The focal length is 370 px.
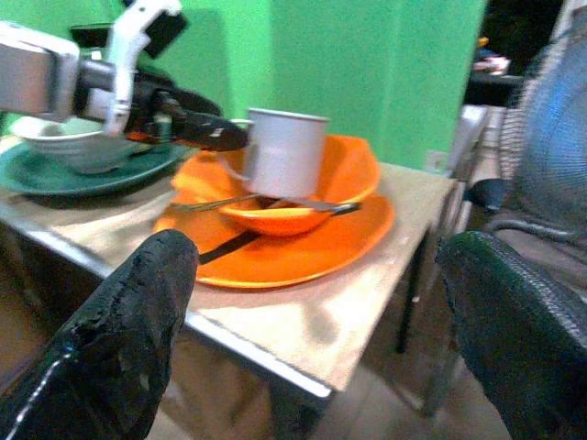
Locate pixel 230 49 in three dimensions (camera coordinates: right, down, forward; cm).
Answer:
(-9.2, -24.2, 54.0)

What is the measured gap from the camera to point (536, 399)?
2.54 inches

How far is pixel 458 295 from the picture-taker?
9.0cm

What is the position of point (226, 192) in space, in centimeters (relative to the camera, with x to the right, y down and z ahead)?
(-6.9, -2.4, 38.0)

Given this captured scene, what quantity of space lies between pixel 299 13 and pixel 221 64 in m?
0.150

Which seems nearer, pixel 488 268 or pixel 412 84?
pixel 488 268

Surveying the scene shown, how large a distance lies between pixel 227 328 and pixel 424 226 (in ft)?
0.709

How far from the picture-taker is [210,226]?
1.189ft

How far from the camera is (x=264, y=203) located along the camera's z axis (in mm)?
372

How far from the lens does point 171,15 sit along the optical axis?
0.838ft

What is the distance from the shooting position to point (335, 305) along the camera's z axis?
0.937 feet

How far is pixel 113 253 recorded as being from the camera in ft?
1.139

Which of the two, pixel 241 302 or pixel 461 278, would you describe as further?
pixel 241 302

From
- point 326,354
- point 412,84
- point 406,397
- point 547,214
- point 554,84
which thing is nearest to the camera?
point 326,354

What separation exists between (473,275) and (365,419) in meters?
0.923

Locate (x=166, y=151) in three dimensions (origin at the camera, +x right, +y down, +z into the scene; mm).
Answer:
(-170, -86, 496)

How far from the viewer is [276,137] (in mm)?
332

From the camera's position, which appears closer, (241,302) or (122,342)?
(122,342)

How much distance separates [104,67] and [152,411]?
10.37 inches

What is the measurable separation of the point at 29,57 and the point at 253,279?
0.692ft

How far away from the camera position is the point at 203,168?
0.370 meters

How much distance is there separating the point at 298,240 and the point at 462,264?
0.850ft

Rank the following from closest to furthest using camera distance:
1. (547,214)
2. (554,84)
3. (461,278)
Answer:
1. (461,278)
2. (554,84)
3. (547,214)
